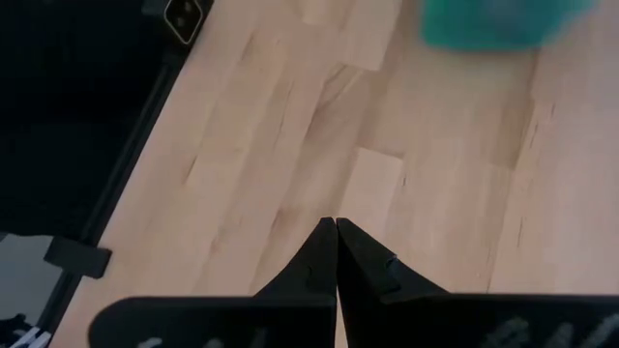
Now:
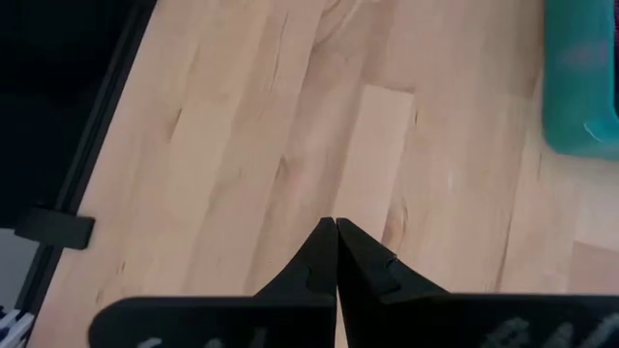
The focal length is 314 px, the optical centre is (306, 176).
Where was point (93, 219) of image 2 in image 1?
[110, 251]
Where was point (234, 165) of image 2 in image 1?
[237, 212]
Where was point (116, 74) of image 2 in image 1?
[144, 124]
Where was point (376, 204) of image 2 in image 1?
hidden
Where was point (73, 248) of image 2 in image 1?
[91, 277]
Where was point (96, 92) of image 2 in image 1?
[125, 138]
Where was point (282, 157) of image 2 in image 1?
[280, 208]
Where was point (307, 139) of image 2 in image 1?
[303, 193]
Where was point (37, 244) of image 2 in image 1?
[60, 270]
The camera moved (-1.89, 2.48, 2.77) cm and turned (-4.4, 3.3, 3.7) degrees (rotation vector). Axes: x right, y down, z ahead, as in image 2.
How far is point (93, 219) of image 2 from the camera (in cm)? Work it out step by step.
Match in image 1: (110, 251)
Lens distortion: small
Corrected for the turn = (110, 251) rotated by (4.4, -3.3, -3.7) degrees = (92, 242)
Parallax in y = 242 - 219 = 23 px
Pixels from centre = 242 - 176 = 66 px
Depth = (focal length * move down - pixels from centre * move ahead) / parallax = (314 * 2.48 - 66 * 2.77) / 23 = (778.72 - 182.82) / 23 = 595.9 / 23 = 25.9 cm
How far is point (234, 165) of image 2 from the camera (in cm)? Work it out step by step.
Match in image 1: (237, 212)
Lens distortion: small
Corrected for the turn = (237, 212) rotated by (4.4, -3.3, -3.7) degrees = (220, 193)
Parallax in y = 193 - 165 = 28 px
Pixels from centre = 193 - 176 = 17 px
Depth = (focal length * move down - pixels from centre * move ahead) / parallax = (314 * 2.48 - 17 * 2.77) / 28 = (778.72 - 47.09) / 28 = 731.63 / 28 = 26.1 cm
